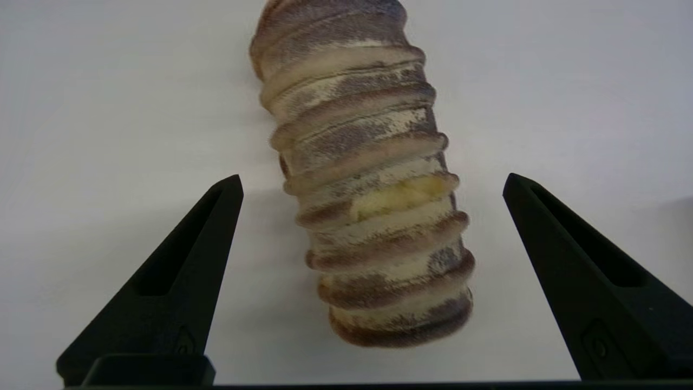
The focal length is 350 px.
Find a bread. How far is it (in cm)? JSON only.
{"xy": [347, 96], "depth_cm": 12.3}
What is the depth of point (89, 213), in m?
0.155
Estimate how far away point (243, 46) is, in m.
0.165
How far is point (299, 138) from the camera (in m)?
0.127
